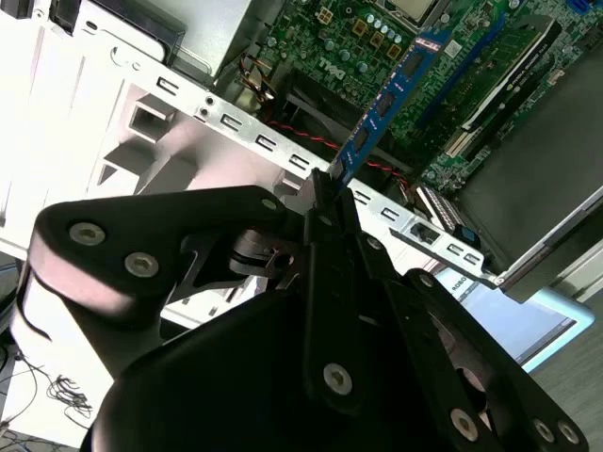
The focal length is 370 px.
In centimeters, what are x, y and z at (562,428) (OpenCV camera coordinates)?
(6.1, 4.8, 8.6)

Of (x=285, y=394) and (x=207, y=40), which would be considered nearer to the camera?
(x=285, y=394)

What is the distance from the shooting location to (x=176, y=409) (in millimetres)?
57

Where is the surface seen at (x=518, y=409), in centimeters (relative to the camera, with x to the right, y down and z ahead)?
(5.1, 4.4, 8.6)

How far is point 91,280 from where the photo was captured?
0.069m

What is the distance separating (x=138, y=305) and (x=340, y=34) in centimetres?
31.4

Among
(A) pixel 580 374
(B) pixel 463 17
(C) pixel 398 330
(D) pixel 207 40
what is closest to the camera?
(C) pixel 398 330

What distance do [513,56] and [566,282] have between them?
34.3 cm

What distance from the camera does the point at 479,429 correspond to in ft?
0.226

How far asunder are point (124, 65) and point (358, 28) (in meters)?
0.202

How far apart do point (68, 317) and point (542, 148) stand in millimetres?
361

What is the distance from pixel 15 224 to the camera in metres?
0.448

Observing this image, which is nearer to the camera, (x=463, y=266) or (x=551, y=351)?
(x=463, y=266)

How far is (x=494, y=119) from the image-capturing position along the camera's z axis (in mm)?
355

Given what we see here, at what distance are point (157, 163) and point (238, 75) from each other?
0.174 meters

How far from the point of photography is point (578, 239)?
24.1 cm

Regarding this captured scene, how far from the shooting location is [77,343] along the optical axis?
0.071 metres

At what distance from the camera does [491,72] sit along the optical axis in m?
0.285

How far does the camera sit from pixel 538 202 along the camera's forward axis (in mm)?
292

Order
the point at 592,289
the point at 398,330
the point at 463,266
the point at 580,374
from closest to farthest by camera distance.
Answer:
the point at 398,330
the point at 463,266
the point at 592,289
the point at 580,374

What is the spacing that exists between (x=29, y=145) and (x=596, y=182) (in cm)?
51.4

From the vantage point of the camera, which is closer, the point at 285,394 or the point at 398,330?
the point at 285,394

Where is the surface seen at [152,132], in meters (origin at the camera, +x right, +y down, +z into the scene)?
(-0.138, -0.085, 0.347)
